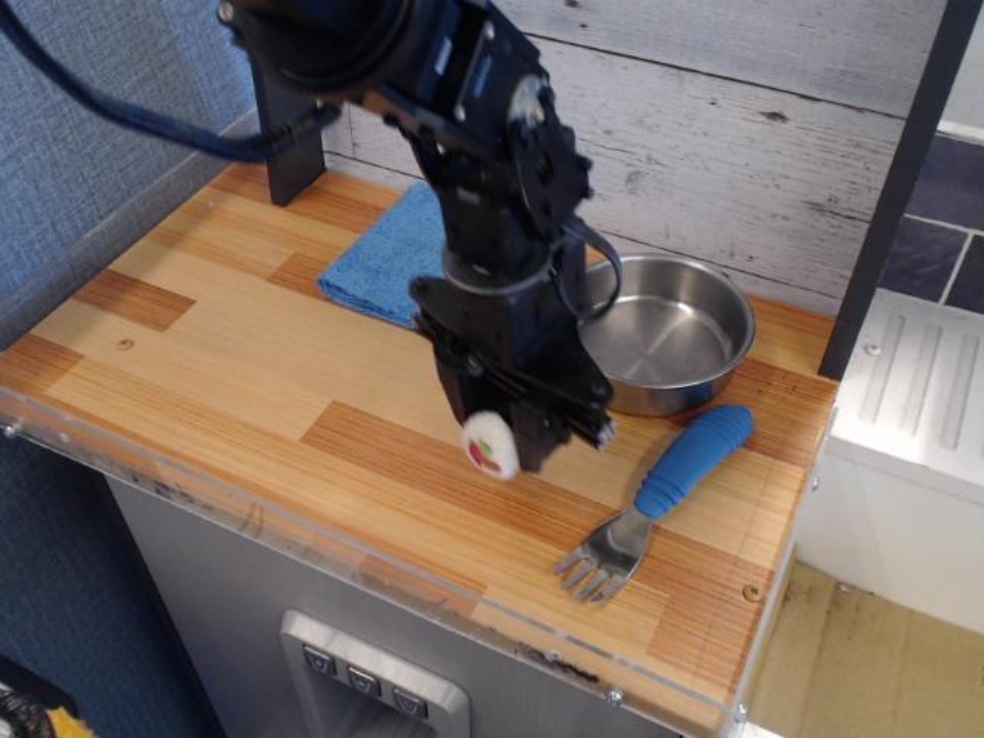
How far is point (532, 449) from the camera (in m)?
0.38
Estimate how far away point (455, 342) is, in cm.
38.7
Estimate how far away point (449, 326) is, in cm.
37.4
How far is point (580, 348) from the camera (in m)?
0.36
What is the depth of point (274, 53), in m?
0.21
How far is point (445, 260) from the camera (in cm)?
33.3
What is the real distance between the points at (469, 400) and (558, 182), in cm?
13.1
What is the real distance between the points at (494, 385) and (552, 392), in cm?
6.1
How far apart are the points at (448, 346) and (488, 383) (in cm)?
3.5
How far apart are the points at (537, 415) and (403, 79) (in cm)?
16.4
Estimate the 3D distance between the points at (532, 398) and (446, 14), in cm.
16.7
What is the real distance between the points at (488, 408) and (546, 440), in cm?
5.8
